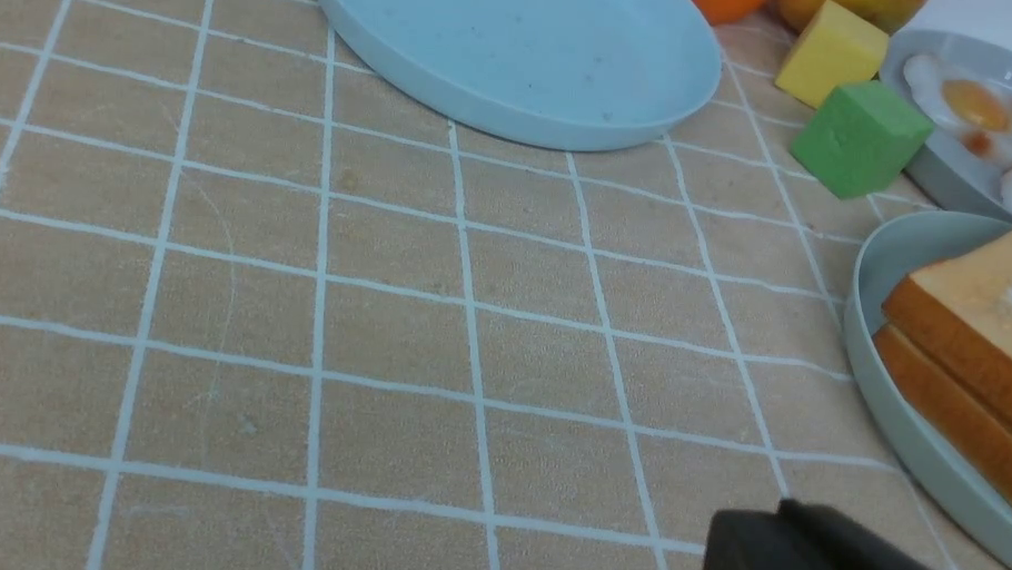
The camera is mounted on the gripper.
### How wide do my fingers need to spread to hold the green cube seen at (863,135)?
1.7 inches.

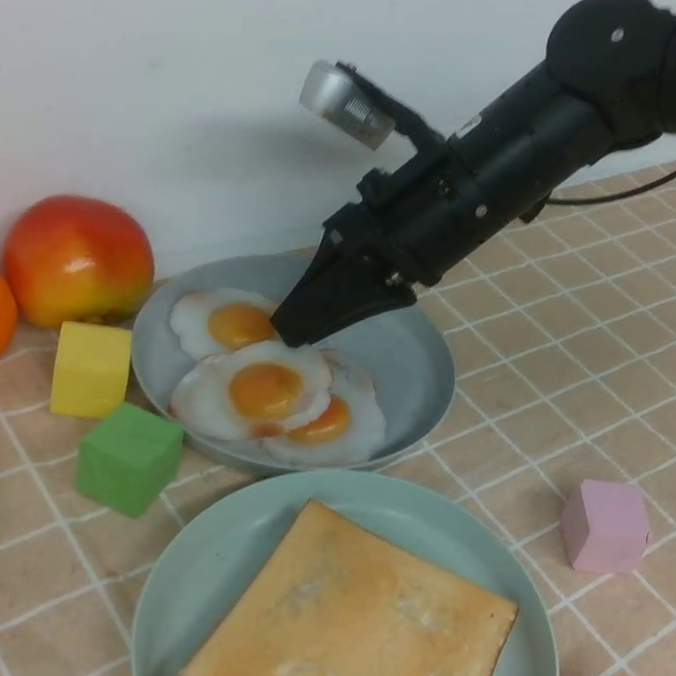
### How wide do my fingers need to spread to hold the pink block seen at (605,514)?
1.8 inches.

